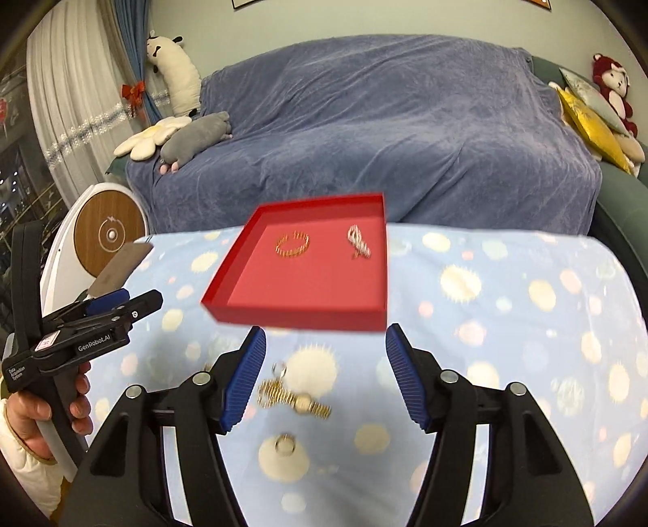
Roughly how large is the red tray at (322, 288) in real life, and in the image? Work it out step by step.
Physical size ≈ 25.0 cm
Edge pixels: (222, 262), (386, 262)
Size in pixels = 386 - 222 = 164 px
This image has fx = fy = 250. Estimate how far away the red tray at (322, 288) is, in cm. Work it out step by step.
Distance = focal length × physical size / size in pixels = 250 × 25.0 / 164 = 38.1 cm
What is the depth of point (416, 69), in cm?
85.2
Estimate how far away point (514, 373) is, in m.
0.200
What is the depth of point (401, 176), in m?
0.743
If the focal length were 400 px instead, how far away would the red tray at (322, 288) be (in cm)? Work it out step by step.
Distance = focal length × physical size / size in pixels = 400 × 25.0 / 164 = 61.0 cm
